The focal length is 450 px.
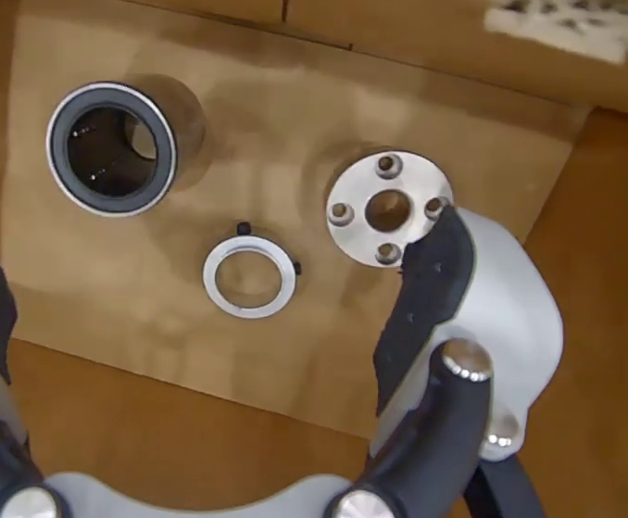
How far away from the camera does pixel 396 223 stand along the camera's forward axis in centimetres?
21.8

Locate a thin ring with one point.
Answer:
(251, 275)

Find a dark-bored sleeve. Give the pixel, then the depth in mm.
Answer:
(111, 158), 180 mm

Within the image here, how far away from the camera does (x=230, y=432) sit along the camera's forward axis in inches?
10.27

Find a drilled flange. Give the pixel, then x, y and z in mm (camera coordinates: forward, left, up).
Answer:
[387, 210], at (221, -33, 22)

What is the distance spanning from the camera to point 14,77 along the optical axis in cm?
19.4

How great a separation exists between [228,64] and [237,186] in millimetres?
62

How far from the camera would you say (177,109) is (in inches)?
6.52

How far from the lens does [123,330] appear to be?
0.26 metres

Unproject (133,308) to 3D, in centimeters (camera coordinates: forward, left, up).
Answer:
(25.4, 10.9, -3.2)

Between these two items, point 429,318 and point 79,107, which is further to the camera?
point 79,107

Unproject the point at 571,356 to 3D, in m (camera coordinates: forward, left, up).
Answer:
(0.203, -0.103, -0.040)

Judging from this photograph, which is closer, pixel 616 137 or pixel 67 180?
pixel 67 180

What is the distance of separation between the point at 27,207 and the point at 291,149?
15.5cm

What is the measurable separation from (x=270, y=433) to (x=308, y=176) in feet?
0.51

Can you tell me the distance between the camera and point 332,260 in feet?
0.81

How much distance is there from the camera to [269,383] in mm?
278

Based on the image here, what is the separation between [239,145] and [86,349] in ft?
0.54

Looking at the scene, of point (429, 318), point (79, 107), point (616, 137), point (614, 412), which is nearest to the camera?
point (429, 318)

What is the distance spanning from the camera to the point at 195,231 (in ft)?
0.78
